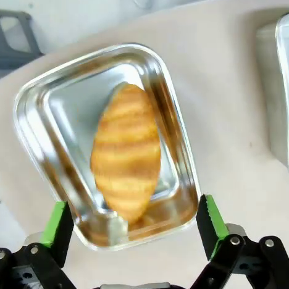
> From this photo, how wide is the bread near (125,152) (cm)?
6.4
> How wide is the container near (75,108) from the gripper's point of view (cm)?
12.8
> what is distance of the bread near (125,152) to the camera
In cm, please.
19.5
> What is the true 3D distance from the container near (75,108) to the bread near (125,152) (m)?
0.070
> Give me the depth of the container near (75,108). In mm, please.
220
